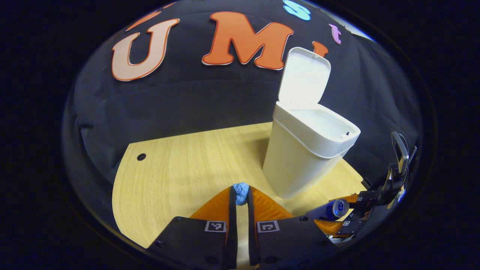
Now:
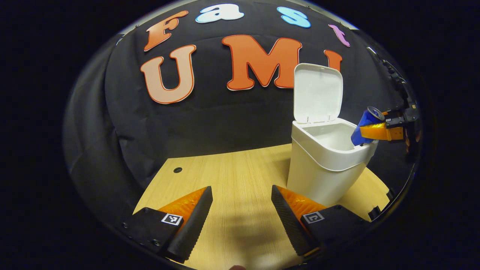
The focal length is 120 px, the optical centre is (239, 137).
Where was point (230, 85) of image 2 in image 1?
[206, 59]
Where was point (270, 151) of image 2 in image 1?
[240, 131]
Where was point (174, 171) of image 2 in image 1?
[137, 158]
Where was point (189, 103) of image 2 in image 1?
[155, 78]
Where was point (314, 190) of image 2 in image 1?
[300, 174]
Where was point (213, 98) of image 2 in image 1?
[183, 73]
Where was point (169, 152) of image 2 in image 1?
[130, 136]
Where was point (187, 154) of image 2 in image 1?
[151, 138]
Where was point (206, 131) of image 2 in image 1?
[172, 109]
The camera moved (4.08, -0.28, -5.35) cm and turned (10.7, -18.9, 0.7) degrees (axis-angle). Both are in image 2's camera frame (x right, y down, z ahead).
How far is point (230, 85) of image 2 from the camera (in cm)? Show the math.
Same point in image 1: (206, 59)
Lens distortion: too large to triangulate
Estimated depth ≈ 51.0 cm
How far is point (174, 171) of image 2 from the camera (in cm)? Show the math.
Same point in image 1: (137, 158)
Lens distortion: too large to triangulate
Estimated depth ≈ 61.1 cm
